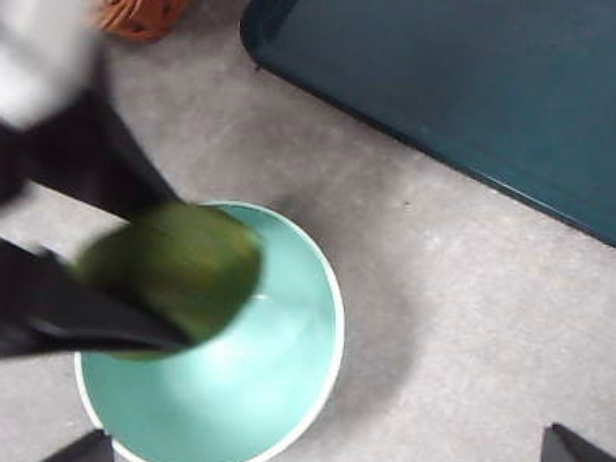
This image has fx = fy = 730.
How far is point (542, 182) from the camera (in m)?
0.350
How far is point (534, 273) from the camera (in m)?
0.342
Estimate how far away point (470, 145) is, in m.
0.365
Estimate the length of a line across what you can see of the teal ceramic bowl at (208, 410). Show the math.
Actual size: about 11.4 cm
Edges: (129, 459), (320, 253)
Size in pixels = sqrt((320 - 129)^2 + (459 - 253)^2) = 281 px
